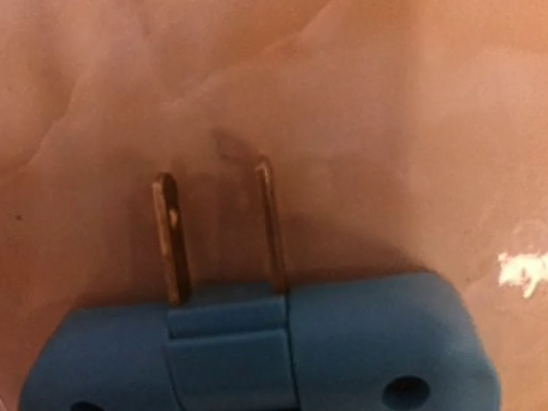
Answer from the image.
### Measure the surface at (475, 292) to the surface at (137, 142), straight line.
5.1 cm.

### Measure the surface at (161, 79) to the surface at (36, 76), straight line.
1.7 cm.

### How far away does the surface at (36, 76) sit from the point where this was shot?
6.3 cm.

### Has the surface at (20, 261) got more than 5.7 cm of space between it and the camera? Yes or no?
Yes.

### From the viewpoint of this shot, is the surface at (381, 161) under 11 cm away? Yes or no?
Yes.

### How far is the surface at (137, 142) from me, looking through this camera?
6.5 cm.

### Let me know the depth of the surface at (475, 292).
7.1 cm.

